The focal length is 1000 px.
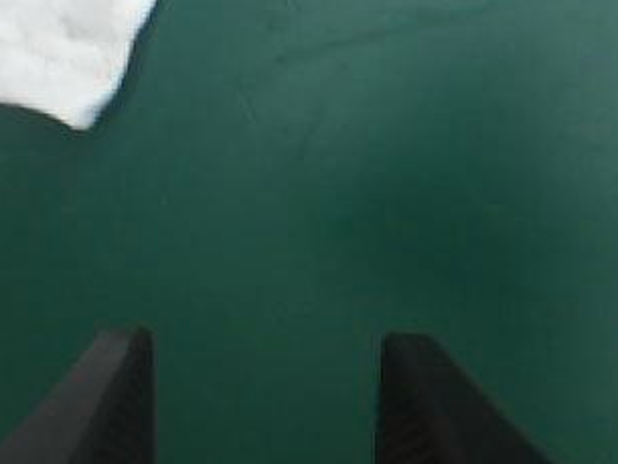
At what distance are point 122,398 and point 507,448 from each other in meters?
0.037

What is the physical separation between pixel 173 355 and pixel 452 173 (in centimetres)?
8.1

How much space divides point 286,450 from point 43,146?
94mm

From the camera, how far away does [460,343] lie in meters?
0.235

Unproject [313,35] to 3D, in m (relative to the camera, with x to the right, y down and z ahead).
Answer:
(0.001, -0.045, 0.229)

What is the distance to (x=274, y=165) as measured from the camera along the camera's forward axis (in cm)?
23.5

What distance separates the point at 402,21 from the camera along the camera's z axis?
0.739 ft

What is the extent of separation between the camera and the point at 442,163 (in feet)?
0.751

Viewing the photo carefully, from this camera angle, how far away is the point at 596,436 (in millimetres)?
233

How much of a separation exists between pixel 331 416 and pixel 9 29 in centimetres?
12.1

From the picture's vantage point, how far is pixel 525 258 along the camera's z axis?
9.03 inches

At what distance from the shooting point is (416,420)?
101 mm

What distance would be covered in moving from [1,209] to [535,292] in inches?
5.12

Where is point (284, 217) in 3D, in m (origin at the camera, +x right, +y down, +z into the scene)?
(-0.006, -0.003, 0.236)

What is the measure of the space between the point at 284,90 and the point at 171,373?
7.5cm

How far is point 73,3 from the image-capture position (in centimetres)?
23.4

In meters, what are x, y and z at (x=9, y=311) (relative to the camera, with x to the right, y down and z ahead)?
(-0.075, 0.020, 0.251)

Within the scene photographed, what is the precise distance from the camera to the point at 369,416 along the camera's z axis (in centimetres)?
24.1
